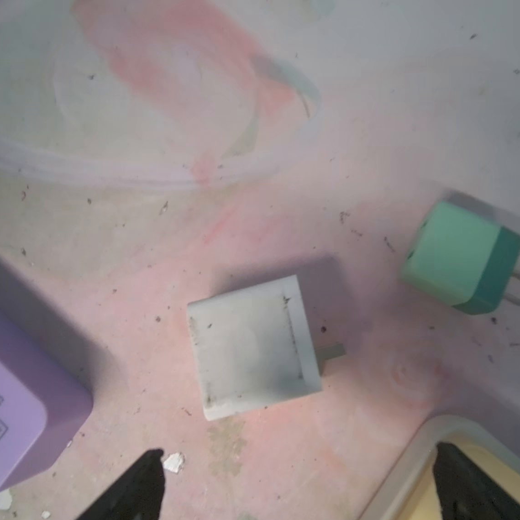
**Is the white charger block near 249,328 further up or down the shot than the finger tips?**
Up.

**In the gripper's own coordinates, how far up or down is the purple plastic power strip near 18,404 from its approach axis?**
2.7 cm down.

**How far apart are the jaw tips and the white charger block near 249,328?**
Roughly 6.7 cm.

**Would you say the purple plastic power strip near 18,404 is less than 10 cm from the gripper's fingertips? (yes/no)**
no

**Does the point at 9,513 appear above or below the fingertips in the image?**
Below.

